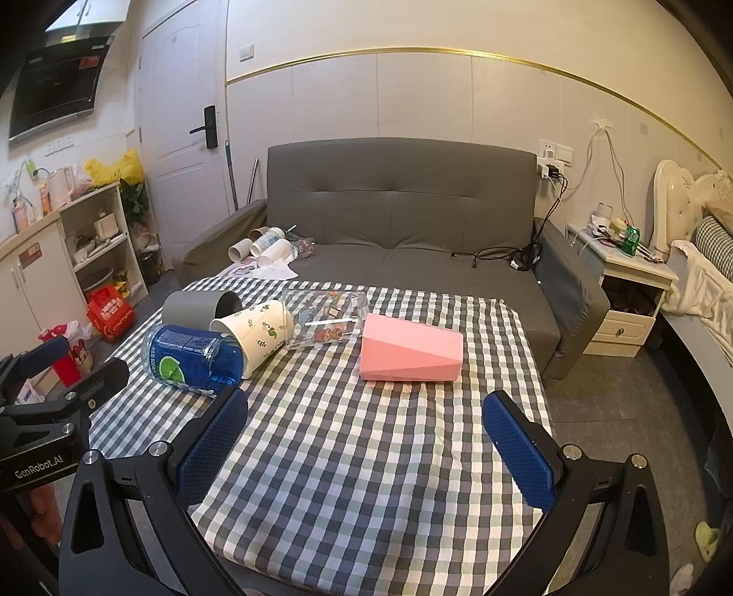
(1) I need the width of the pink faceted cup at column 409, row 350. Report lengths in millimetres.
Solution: 57 millimetres, roughly.
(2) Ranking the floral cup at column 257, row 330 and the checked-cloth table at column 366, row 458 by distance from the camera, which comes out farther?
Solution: Looks like the floral cup.
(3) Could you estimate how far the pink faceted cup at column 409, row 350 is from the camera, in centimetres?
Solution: 25.2 centimetres, roughly.
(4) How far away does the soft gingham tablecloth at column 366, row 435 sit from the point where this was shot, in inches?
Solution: Its depth is about 9.1 inches.
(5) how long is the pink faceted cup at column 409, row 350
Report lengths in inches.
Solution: Estimated 3.8 inches.
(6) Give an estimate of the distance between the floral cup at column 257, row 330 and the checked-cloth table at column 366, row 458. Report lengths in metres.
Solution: About 0.165 metres, straight-line.
